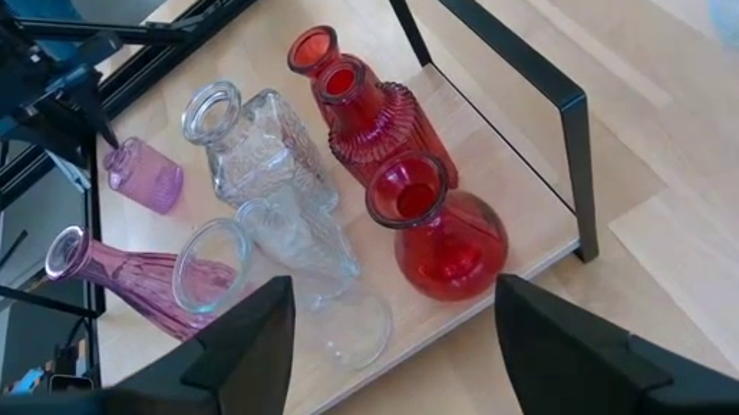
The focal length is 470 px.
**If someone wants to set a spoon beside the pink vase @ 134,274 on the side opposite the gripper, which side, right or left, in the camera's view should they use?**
left

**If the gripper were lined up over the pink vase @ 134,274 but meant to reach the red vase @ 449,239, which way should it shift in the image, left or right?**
right

